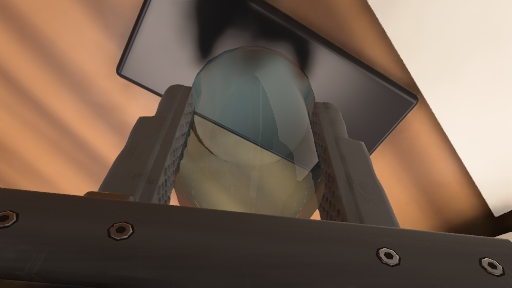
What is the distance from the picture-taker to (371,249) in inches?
2.91

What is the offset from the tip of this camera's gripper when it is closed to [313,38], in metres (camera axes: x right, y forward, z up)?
(0.029, 0.018, 0.038)

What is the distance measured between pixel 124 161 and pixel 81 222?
0.127 feet

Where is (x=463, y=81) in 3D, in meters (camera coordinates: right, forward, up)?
(0.105, 0.193, 0.032)

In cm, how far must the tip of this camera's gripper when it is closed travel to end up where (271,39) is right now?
4.2

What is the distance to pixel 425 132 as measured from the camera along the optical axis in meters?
0.22

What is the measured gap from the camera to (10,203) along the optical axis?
72 millimetres

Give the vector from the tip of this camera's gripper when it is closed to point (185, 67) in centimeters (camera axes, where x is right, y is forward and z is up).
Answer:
(-3.3, 2.6, 2.5)

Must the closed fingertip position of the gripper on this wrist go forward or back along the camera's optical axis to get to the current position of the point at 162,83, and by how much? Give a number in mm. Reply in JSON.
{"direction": "forward", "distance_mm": 31}

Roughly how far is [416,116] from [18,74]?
21.5 cm

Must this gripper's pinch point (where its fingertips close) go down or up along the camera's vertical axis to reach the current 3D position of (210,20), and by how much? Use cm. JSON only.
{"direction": "up", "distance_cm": 4.5}

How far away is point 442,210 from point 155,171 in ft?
0.69

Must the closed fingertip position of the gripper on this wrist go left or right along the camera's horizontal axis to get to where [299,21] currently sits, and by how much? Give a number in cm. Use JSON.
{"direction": "right", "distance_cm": 2.3}

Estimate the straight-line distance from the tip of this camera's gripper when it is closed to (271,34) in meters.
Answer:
0.04

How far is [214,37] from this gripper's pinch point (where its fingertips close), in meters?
0.04

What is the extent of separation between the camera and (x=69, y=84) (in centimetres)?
20.3

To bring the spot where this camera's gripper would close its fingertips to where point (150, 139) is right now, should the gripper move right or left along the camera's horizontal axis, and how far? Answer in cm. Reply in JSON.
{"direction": "left", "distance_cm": 3.1}

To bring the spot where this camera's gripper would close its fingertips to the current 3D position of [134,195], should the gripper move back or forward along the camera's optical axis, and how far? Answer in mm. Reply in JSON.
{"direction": "back", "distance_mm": 67}

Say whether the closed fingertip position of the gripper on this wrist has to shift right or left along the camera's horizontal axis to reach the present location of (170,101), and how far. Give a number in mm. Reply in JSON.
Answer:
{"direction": "left", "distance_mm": 30}

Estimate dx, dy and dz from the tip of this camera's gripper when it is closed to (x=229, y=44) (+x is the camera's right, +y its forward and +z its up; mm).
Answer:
(-11, 19, 35)
